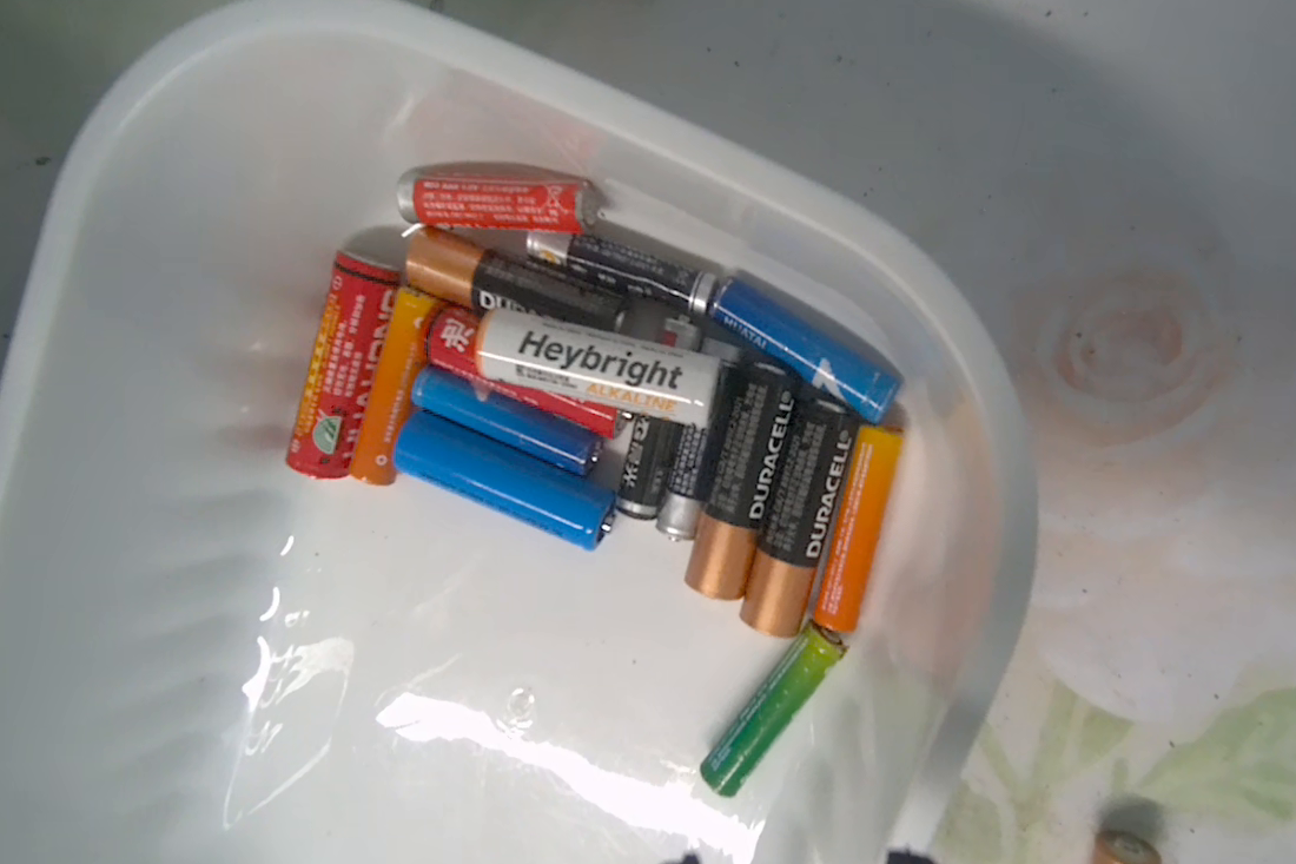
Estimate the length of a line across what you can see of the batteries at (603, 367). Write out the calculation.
Physical size: about 4.9 cm
Endpoints: (477, 339), (714, 393)
Apparent size = sqrt((714 - 477)^2 + (393 - 339)^2) = 243 px
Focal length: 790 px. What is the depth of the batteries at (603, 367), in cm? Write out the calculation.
Depth = focal length * physical size / apparent size = 790 * 4.9 / 243 = 15.9 cm
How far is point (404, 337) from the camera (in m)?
0.18
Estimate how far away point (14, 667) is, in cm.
14.5
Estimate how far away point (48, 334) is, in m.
0.13
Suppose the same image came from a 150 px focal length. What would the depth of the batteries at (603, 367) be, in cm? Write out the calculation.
Depth = focal length * physical size / apparent size = 150 * 4.9 / 243 = 3.0 cm
